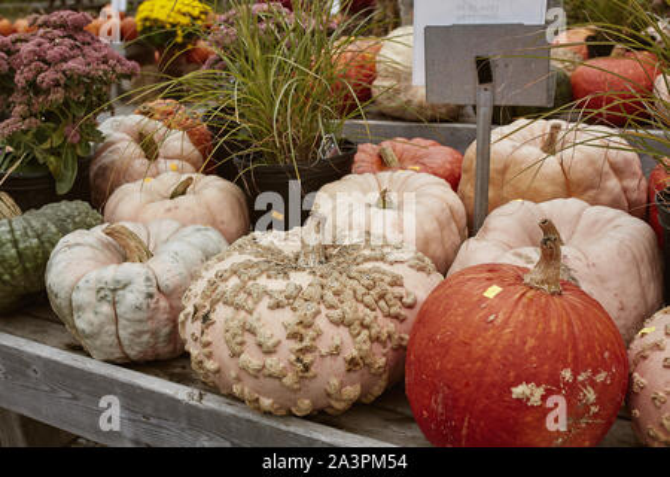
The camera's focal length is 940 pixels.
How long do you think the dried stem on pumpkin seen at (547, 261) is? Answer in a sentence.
Along its longest axis, the dried stem on pumpkin seen at (547, 261) measures 0.08 m.
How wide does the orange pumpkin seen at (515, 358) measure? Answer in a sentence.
Measured across, the orange pumpkin seen at (515, 358) comes to 0.25 m.
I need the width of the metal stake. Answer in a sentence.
The span of the metal stake from edge to edge is 0.02 m.
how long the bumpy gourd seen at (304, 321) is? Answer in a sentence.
End to end, the bumpy gourd seen at (304, 321) spans about 0.34 m.
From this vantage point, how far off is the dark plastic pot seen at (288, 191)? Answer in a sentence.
The photo places the dark plastic pot seen at (288, 191) at a depth of 1.57 m.
